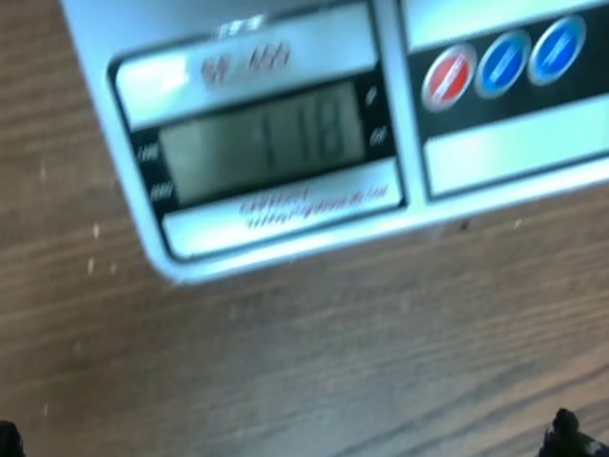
- How must the scale @ 344,103 translate in the camera frame (left/right, up/down, forward/back) to arrive where the display @ 266,145 is? Use cm. No need to be exact. Use signs: + is right and up and forward.
= [-2, -1, +0]
- Is the display narrow enough to fit between the fingers when they open to 3.8 cm? True or false?
= true
